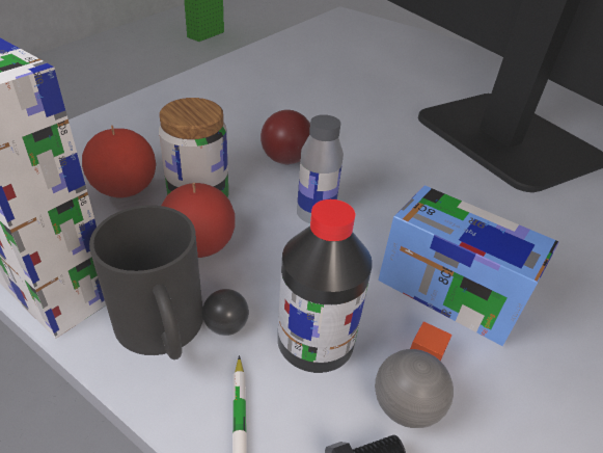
Depth estimate for the mug seen at 139,291, please. Report lengths in millimetres. Roughly is fine.
=> Around 363 millimetres.
What is the distance between the camera and the pen seen at 239,435 in millimetres? Roughly is fine.
=> I'd estimate 357 millimetres.
By how much does the camera's distance to the spot at 593,111 exceed its distance to the bottle seen at 320,165 in millimetres? Roughly is fine.
=> I'd say 306 millimetres.
